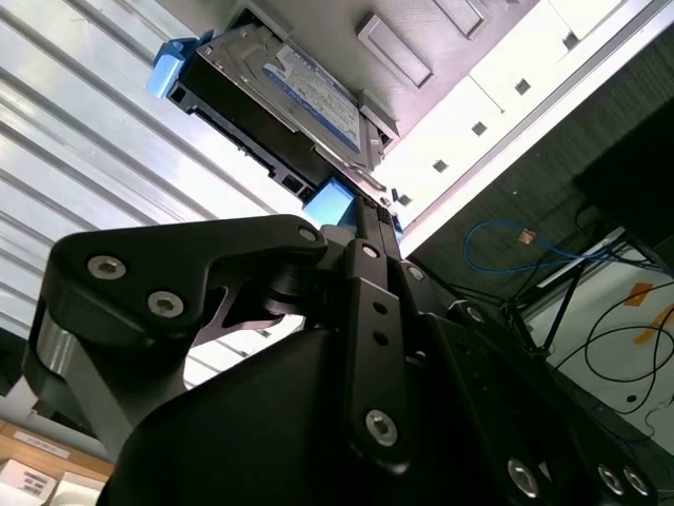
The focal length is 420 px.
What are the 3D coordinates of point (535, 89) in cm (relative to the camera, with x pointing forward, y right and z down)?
(29.7, 14.3, -11.6)

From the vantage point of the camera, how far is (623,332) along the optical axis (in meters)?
1.334

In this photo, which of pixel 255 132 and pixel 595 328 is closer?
pixel 255 132

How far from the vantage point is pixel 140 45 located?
0.938 ft

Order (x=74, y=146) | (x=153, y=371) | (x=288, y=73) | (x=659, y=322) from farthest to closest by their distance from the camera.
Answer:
(x=659, y=322), (x=74, y=146), (x=288, y=73), (x=153, y=371)

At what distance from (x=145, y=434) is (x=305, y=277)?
0.062 m

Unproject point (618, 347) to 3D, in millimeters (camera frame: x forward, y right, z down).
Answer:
(1371, 939, 320)

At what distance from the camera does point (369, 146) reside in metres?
0.225

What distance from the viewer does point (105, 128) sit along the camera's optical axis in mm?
317

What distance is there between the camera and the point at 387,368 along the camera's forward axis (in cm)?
7.9

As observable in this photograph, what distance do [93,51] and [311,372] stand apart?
1.024 feet

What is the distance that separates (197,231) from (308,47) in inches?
8.80

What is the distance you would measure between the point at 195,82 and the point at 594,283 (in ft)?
4.484

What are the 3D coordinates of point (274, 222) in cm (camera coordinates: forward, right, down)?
(11.2, -1.6, -0.7)

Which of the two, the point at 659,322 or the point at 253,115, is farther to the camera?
the point at 659,322

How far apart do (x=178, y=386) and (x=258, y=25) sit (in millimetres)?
229

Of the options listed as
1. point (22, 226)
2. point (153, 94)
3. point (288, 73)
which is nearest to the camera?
point (153, 94)

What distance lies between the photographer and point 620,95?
106.5 centimetres

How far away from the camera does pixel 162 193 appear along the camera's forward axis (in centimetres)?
34.5

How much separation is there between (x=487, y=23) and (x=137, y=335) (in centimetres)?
28.3

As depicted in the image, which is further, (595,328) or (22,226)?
(595,328)

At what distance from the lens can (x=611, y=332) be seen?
1.336 meters

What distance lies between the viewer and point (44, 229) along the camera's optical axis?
1.197 ft
